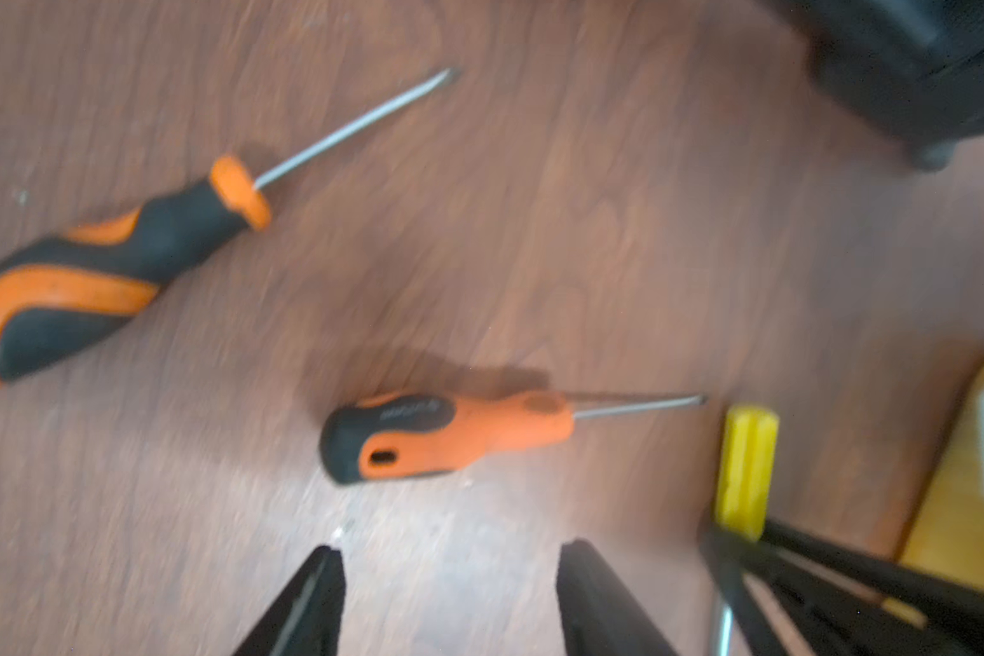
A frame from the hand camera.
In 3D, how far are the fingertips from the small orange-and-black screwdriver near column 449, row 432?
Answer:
I'd put it at 37 millimetres.
